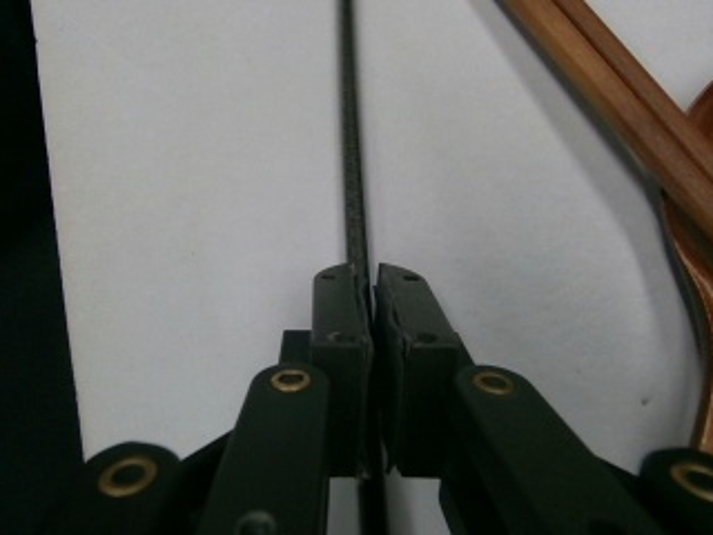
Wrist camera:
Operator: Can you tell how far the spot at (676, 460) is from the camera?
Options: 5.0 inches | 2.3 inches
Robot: 2.3 inches
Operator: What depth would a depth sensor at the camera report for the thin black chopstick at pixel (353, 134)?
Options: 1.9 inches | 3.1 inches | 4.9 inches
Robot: 4.9 inches
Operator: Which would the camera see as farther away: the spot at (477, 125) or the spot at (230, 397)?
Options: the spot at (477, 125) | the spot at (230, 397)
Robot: the spot at (477, 125)
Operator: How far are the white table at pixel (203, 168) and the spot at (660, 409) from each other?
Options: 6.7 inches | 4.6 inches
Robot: 4.6 inches
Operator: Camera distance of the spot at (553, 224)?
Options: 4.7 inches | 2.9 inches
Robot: 4.7 inches
